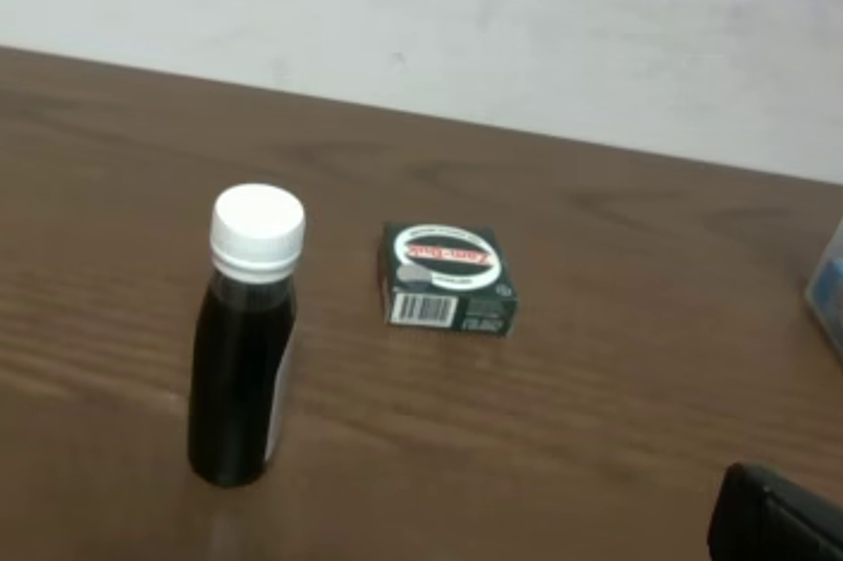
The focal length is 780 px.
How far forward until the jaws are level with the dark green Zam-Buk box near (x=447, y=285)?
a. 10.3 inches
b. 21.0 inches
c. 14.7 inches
a
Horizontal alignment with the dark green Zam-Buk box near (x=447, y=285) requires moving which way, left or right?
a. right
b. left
a
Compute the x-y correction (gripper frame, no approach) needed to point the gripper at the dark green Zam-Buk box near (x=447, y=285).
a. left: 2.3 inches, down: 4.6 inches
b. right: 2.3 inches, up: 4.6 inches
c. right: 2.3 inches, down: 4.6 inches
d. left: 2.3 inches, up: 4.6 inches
c
